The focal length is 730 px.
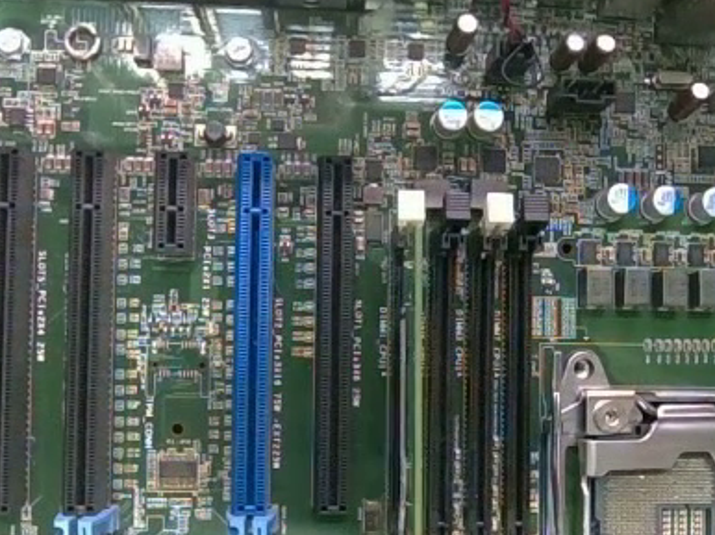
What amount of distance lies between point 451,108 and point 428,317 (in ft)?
0.18

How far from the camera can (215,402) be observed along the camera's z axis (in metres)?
0.19

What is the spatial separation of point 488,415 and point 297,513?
0.186 ft

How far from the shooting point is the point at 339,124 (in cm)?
20.1

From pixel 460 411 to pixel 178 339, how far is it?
7.7 centimetres

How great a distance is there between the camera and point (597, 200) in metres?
0.20

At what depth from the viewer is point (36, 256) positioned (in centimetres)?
19.2

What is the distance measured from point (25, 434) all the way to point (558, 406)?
140 millimetres

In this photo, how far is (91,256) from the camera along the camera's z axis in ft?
0.63

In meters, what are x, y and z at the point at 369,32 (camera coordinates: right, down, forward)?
(0.003, -0.064, 0.205)

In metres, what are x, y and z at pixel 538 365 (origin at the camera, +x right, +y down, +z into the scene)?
(0.049, 0.027, 0.196)

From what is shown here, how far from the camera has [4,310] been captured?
0.614 ft

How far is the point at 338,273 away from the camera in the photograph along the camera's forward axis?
0.635 feet

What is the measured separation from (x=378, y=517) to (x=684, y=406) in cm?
8.8

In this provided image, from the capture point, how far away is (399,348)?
0.19 metres

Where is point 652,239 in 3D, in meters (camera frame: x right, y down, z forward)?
(0.082, -0.008, 0.202)

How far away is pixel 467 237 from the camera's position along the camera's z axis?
0.19m

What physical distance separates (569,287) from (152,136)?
0.12 m
